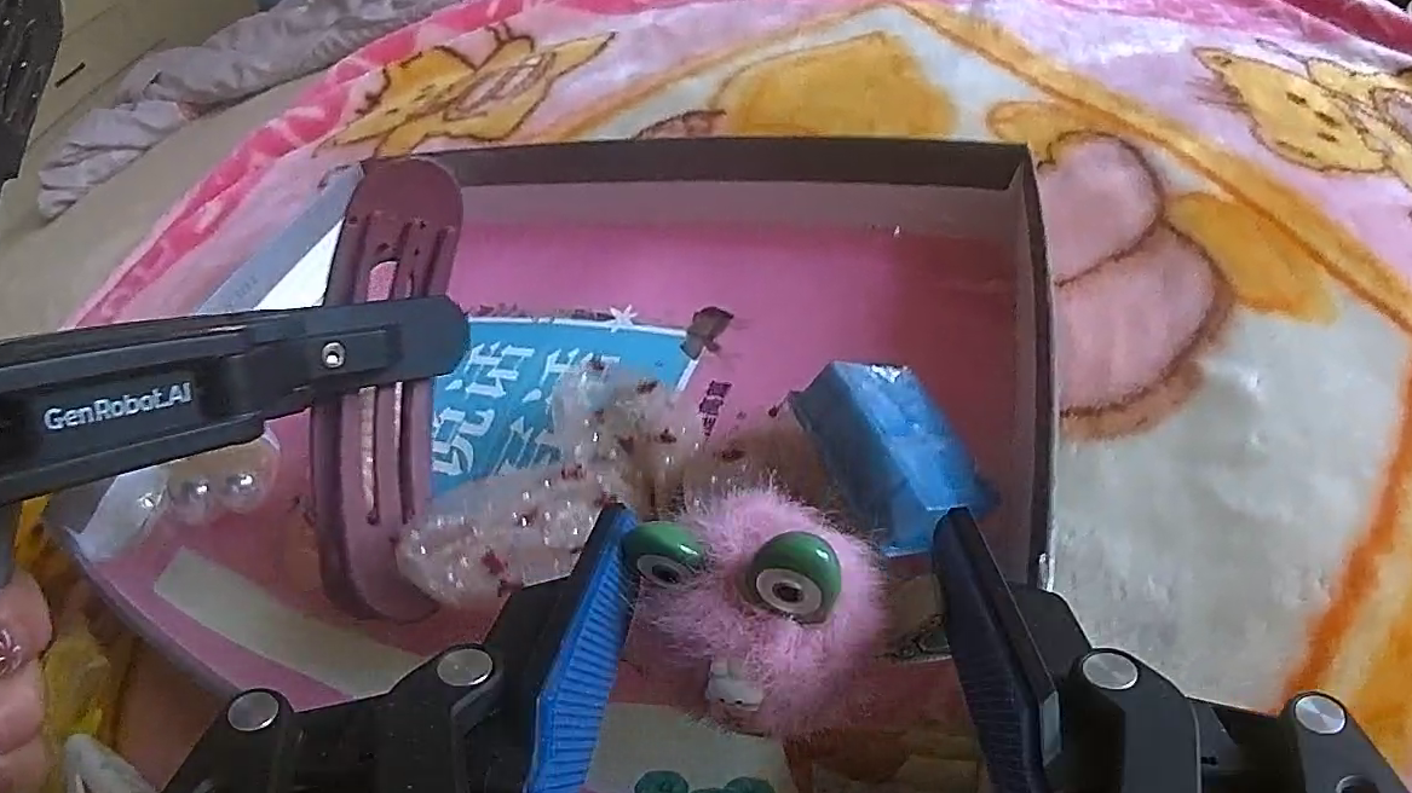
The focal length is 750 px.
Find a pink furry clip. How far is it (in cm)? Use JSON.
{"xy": [762, 592], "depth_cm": 10.3}
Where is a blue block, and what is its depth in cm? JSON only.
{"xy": [897, 462], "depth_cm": 14.1}
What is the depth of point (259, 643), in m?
0.16
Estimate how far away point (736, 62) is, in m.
0.41
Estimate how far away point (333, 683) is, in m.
0.15
